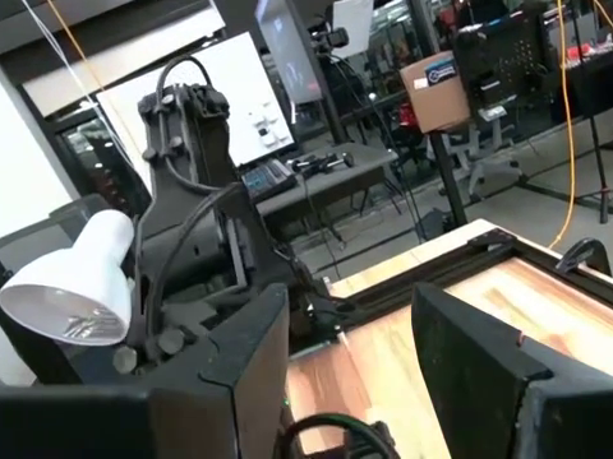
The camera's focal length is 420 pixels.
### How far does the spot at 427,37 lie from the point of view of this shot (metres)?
Approximately 3.269m.

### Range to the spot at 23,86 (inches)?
Approximately 123.8in.

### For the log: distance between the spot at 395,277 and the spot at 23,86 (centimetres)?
Approximately 353.0cm.

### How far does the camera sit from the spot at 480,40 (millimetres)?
Approximately 1991mm.

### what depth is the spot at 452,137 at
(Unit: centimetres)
Approximately 323.0cm.

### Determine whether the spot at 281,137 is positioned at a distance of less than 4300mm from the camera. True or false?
True.

